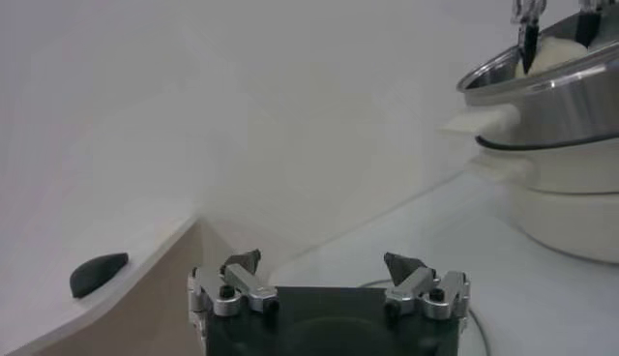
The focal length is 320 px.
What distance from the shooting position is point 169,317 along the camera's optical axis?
765mm

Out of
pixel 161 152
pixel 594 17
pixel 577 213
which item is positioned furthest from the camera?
pixel 161 152

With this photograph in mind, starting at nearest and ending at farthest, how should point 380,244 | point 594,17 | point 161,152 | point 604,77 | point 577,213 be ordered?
point 604,77, point 577,213, point 594,17, point 380,244, point 161,152

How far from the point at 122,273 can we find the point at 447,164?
63.7 centimetres

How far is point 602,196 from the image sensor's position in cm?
28.9

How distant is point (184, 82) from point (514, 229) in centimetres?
61.7

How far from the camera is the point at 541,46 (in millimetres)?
402

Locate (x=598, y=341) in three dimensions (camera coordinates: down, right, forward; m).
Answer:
(0.143, 0.252, 0.278)

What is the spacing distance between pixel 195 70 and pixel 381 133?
1.267 feet

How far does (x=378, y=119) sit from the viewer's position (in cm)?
64.4

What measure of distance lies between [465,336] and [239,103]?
530mm

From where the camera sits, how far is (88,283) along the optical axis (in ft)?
1.553

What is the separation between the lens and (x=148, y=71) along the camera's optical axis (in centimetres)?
60.4

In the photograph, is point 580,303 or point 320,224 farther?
point 320,224

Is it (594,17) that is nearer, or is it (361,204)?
(594,17)

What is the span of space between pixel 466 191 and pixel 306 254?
35.5 cm

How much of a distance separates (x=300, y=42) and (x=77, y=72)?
42.7 cm

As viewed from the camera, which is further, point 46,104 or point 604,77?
point 46,104

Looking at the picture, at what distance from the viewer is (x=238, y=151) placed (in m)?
0.659

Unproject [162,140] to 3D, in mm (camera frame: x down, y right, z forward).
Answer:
(-78, -304, 647)

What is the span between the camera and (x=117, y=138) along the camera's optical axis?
0.642 metres

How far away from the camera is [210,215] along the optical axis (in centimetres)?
70.3

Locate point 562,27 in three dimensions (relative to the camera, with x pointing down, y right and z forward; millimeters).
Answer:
(-205, 340, 426)
